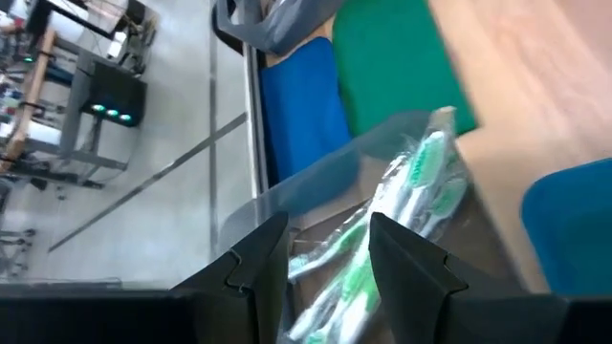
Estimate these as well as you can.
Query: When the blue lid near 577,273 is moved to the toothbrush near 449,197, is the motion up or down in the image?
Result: Up.
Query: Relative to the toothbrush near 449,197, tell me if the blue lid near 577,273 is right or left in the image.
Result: Right.
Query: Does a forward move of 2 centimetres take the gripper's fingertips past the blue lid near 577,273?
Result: No.
